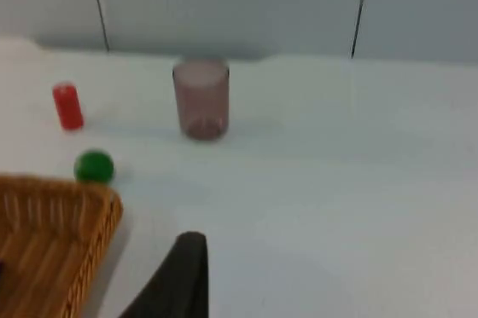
Prompt: From this photo, how wide is the translucent cup? Answer in metres. Leave out the unit.
Response: 0.064

Prompt: The translucent cup length? Answer in metres. Leave out the unit.
Response: 0.101

Prompt: So how far away from us is the basket in this picture? Answer in metres. Leave out the unit.
Response: 0.542

